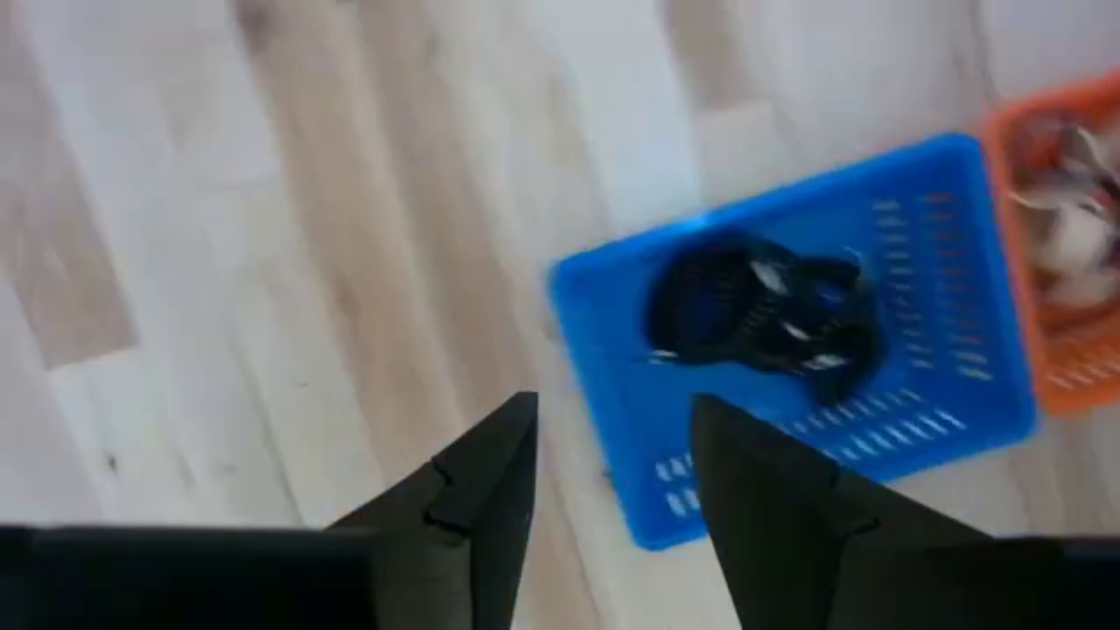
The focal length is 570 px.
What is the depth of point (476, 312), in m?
0.256
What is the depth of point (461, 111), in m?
0.244
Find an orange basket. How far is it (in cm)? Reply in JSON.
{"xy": [1071, 338], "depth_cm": 23.9}
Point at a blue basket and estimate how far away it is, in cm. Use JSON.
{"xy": [900, 209], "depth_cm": 22.8}
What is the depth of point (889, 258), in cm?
24.2
